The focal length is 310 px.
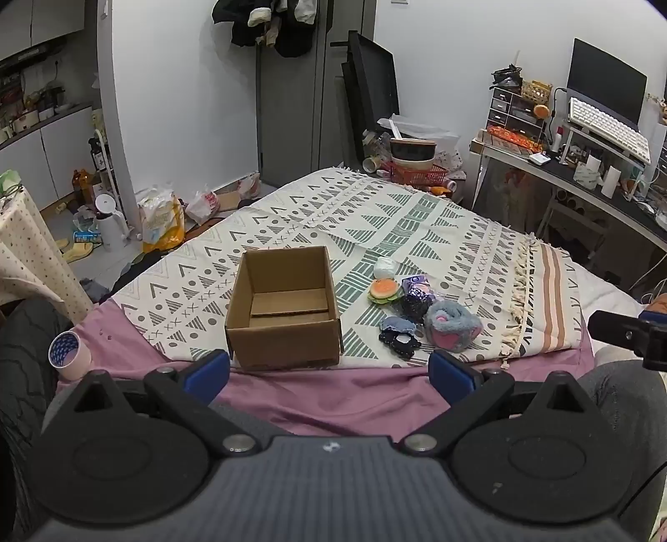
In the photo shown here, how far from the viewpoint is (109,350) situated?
46.2 cm

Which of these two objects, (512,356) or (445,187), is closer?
(512,356)

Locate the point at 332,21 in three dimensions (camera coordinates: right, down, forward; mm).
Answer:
(10, -1289, 1164)

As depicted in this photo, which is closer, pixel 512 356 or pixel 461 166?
pixel 512 356

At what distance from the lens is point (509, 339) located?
50.3 cm

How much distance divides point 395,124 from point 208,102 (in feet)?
3.503

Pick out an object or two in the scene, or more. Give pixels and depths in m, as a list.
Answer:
- cardboard box [283, 308]: 0.559 m
- burger toy [385, 289]: 0.563 m
- purple packet [416, 285]: 0.580 m
- grey plush paw [452, 324]: 0.466 m
- patterned blanket [416, 225]: 0.804 m

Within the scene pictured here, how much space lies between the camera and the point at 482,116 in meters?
1.069

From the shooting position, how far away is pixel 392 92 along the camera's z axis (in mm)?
1208

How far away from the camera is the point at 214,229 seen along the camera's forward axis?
0.764m

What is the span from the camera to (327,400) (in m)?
0.422

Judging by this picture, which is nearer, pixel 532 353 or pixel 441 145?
pixel 532 353

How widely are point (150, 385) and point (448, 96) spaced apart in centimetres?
143.1

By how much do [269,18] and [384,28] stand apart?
0.536 metres

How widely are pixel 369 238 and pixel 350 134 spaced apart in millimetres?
580

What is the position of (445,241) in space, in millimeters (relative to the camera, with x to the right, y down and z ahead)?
(290, -91, 741)

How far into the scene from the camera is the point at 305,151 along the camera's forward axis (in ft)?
5.708

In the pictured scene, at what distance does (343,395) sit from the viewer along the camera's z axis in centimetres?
42.8
